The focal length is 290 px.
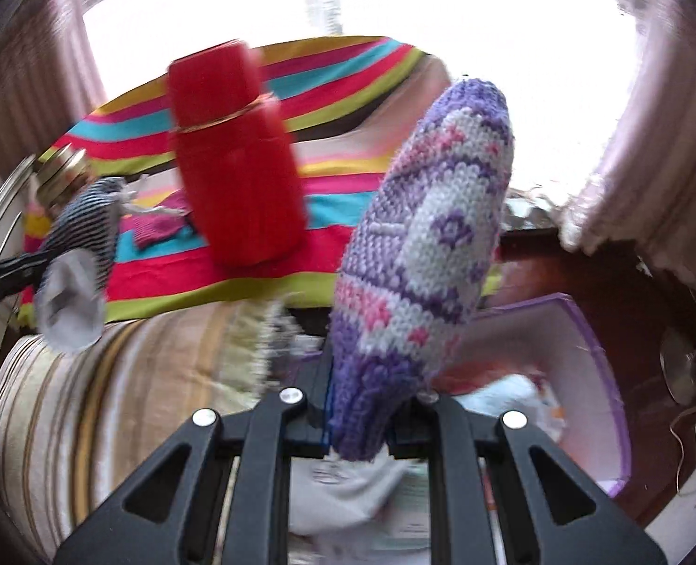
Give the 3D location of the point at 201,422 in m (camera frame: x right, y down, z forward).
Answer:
(-0.039, 0.038, 0.064)

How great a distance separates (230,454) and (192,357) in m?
0.133

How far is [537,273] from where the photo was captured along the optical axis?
38.89 inches

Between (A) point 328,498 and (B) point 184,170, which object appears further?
(B) point 184,170

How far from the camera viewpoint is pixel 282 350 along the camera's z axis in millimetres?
226

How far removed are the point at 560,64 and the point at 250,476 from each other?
1.062 meters

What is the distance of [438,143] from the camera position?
0.209 ft

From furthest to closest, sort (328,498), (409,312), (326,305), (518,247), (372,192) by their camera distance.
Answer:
(518,247) > (372,192) > (326,305) > (328,498) > (409,312)

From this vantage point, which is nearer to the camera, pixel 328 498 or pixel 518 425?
pixel 518 425

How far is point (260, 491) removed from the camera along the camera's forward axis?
0.046m

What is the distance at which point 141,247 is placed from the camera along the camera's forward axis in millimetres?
337

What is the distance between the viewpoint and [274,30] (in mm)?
483

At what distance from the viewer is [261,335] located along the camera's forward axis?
21.6 cm

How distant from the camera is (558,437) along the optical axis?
0.230 metres

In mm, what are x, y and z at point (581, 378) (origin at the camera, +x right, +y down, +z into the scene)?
(254, 110, 228)

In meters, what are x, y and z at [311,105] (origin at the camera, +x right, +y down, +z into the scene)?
(-0.077, -0.348, 0.492)

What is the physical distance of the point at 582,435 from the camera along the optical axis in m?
0.215

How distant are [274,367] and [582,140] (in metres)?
1.222

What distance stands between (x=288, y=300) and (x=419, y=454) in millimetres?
215

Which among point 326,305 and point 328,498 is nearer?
point 328,498

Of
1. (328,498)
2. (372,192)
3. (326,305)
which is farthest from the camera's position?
(372,192)

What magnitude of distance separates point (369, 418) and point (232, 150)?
21.8cm

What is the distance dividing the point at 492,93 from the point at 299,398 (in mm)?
103
